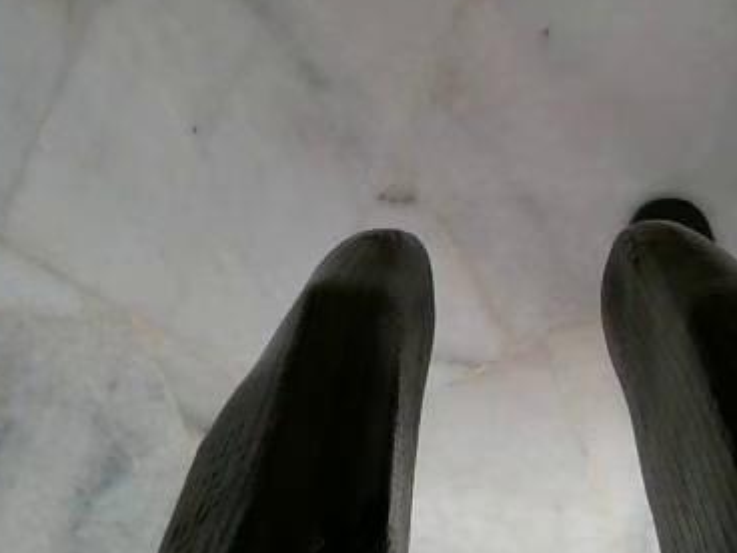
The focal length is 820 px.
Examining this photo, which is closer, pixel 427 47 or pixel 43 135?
pixel 427 47

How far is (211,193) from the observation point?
0.750 meters

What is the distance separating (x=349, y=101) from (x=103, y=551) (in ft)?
1.547

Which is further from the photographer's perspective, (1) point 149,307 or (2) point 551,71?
(1) point 149,307

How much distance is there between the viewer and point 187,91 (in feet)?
2.470

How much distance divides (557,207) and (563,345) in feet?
0.367

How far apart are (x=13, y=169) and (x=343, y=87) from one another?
344 mm

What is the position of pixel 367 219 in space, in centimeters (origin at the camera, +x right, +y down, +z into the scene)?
(0.0, -4.9, 70.5)

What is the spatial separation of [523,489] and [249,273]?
29.7 centimetres

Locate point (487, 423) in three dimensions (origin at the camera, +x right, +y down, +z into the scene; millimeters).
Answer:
(99, 120, 689)

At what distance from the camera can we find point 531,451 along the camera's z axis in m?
0.679

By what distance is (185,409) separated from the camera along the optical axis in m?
0.776

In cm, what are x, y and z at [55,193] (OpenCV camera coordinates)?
(-29.1, -8.0, 80.7)

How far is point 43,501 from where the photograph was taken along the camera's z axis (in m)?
0.831

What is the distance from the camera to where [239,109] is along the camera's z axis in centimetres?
73.6

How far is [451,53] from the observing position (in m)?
0.673

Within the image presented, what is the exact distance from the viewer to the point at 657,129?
629 millimetres

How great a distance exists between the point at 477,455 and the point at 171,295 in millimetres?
306

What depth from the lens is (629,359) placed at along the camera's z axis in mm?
91

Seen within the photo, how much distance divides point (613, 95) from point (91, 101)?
0.479 m
